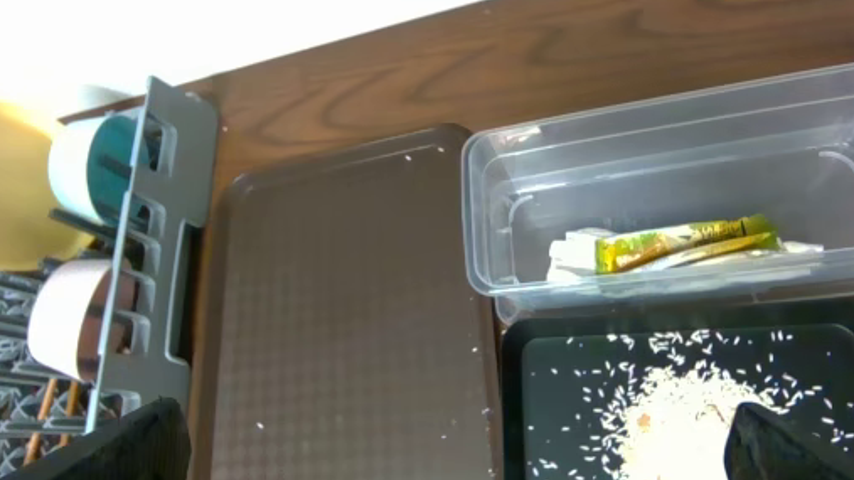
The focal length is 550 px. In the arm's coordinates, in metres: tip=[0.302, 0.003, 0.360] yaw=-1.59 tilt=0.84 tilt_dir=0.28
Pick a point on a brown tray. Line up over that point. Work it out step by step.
Brown tray: at (347, 455)
Where the gripper would land: (596, 457)
Offset right in the picture ≈ -0.211 m
Offset up in the picture ≈ -0.001 m
Picture right, in the arm's axes = (cos(yaw), sin(yaw)) = (cos(-1.59), sin(-1.59)) = (-0.019, -1.000)
Picture up, in the arm's axes = (-sin(yaw), cos(yaw)) = (1.000, -0.019)
Move = offset right × picture right + offset up × picture up = -0.211 × (-0.019, -1.000) + (-0.001) × (1.000, -0.019) = (0.003, 0.211) m
Goal = tip + move = (0.302, 0.003) + (0.003, 0.211) = (0.305, 0.214) m
Length of the move = √(0.003² + 0.211²) = 0.211 m
Lined up before moving (within 0.02 m)? 0.211 ≥ 0.02, so no
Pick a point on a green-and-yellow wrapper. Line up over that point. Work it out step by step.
Green-and-yellow wrapper: at (629, 251)
Where the gripper would land: (596, 457)
Offset right in the picture ≈ 0.040 m
Offset up in the picture ≈ 0.151 m
Picture right, in the arm's axes = (cos(yaw), sin(yaw)) = (cos(-1.59), sin(-1.59)) = (-0.019, -1.000)
Picture up, in the arm's axes = (-sin(yaw), cos(yaw)) = (1.000, -0.019)
Move = offset right × picture right + offset up × picture up = 0.040 × (-0.019, -1.000) + 0.151 × (1.000, -0.019) = (0.150, -0.043) m
Goal = tip + move = (0.302, 0.003) + (0.150, -0.043) = (0.452, -0.040) m
Length of the move = √(0.150² + (-0.043)²) = 0.156 m
Lined up before moving (within 0.02 m)? 0.156 ≥ 0.02, so no
